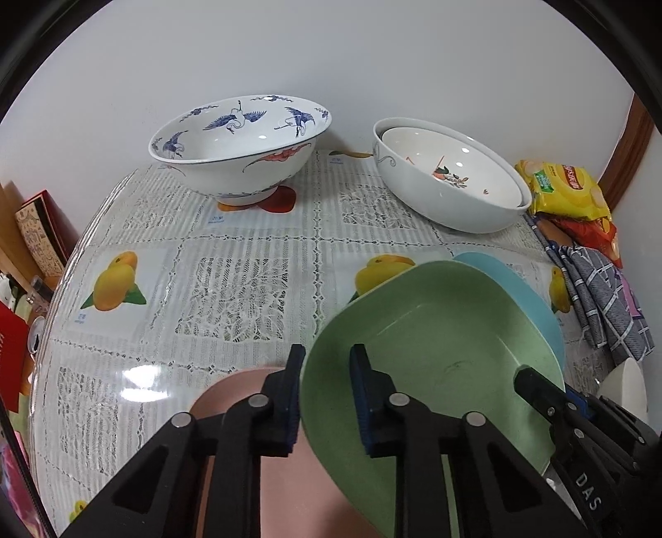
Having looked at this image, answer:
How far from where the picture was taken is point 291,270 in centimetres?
19.8

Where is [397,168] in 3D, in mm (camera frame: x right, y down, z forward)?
(62, -105, 200)

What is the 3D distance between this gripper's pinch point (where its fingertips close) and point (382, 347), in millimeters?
30

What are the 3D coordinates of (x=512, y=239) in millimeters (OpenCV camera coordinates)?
(235, -62, 257)

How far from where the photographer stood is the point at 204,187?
7.07 inches

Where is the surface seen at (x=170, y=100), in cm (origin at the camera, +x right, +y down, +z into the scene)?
(-21.2, -25.4, 22.4)

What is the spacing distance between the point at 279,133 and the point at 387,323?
257mm

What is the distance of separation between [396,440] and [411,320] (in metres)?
0.085

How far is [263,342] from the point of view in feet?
0.531

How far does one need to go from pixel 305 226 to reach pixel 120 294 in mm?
183

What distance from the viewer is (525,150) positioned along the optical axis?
296 millimetres

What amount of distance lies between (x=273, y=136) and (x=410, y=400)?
30.5cm

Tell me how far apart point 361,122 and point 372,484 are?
37.4cm

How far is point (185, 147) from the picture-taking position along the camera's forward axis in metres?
0.220

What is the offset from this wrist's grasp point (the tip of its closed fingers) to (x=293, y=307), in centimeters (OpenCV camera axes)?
(-2.3, -2.1, 4.7)

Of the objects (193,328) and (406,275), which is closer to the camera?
(406,275)

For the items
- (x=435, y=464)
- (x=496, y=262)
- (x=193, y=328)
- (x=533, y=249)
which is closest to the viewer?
(x=435, y=464)

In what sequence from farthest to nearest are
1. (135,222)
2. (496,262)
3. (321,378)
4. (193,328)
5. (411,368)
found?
(135,222) > (496,262) > (193,328) > (411,368) > (321,378)

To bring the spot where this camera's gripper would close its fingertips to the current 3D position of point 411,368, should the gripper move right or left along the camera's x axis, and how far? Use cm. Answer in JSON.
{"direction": "right", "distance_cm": 4.7}

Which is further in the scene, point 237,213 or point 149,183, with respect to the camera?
point 149,183

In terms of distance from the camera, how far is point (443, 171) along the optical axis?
29.4cm

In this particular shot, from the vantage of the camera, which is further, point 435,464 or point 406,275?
point 406,275

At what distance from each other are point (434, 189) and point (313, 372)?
0.172 metres

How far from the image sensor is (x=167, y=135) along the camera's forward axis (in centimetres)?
19.1

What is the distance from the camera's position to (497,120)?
26.3 cm

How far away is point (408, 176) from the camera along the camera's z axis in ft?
0.640

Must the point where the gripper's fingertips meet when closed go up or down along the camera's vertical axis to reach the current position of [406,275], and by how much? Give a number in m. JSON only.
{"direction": "up", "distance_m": 0.042}
